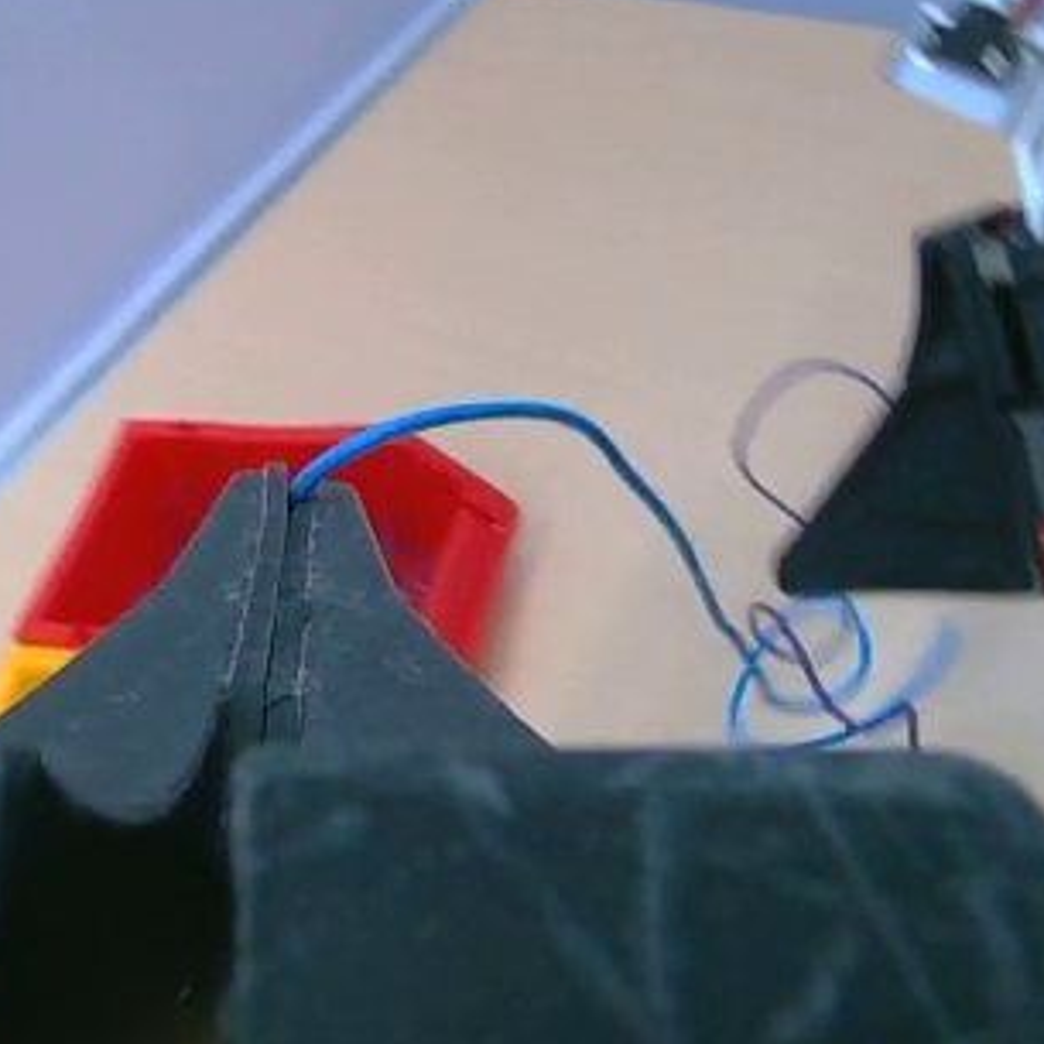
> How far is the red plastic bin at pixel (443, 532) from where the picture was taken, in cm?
59.2 centimetres.
